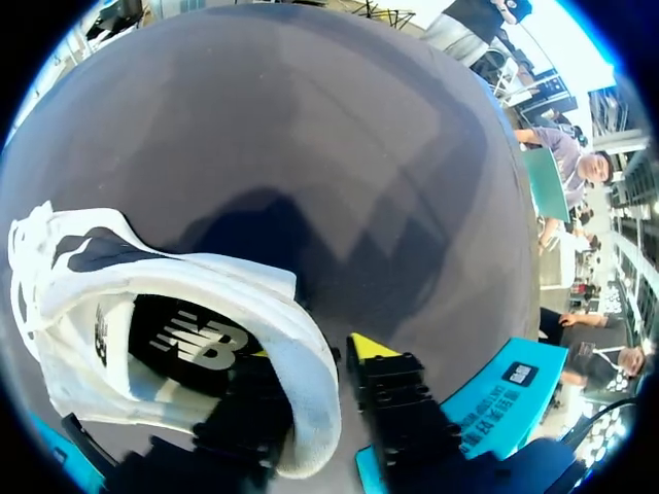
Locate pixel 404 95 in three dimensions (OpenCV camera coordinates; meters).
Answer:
(0.097, -0.200, 0.212)

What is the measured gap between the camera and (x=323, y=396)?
0.217 feet

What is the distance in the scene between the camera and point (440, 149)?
0.224m

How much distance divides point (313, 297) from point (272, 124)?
149mm

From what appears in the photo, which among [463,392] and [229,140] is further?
[463,392]

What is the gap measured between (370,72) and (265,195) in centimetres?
20.8

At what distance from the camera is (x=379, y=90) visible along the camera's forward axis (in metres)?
0.199

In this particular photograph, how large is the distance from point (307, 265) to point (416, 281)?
0.110 meters

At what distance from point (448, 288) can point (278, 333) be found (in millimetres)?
214

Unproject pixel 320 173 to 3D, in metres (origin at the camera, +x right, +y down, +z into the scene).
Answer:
(-0.006, -0.064, 0.171)

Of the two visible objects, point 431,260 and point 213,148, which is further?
point 431,260

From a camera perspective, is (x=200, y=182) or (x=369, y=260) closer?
(x=200, y=182)

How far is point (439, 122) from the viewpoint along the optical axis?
23.0 centimetres

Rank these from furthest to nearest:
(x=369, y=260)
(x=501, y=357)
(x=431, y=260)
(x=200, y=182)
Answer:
(x=501, y=357)
(x=431, y=260)
(x=369, y=260)
(x=200, y=182)

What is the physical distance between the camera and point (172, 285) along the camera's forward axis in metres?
0.063

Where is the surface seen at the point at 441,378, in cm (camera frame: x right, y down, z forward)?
(14.3, 16.0, 21.5)

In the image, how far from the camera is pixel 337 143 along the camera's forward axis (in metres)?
0.177

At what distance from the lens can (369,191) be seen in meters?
0.185

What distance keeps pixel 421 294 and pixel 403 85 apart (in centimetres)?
26.3

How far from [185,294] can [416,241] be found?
19.5 cm

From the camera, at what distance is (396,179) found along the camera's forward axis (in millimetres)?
197

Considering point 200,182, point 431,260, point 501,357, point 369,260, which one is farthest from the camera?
point 501,357

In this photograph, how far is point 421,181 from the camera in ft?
0.683
